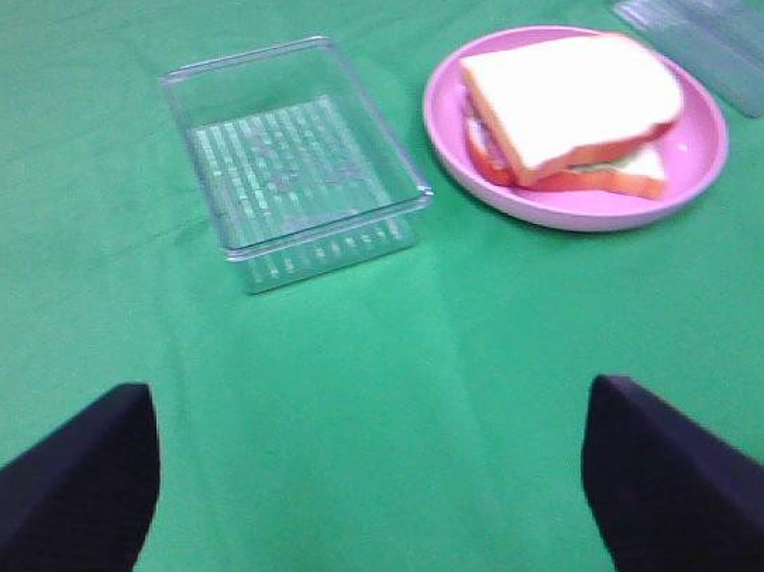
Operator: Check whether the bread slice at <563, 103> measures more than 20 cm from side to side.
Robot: No.
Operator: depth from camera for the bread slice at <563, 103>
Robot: Close to 48.6 cm.
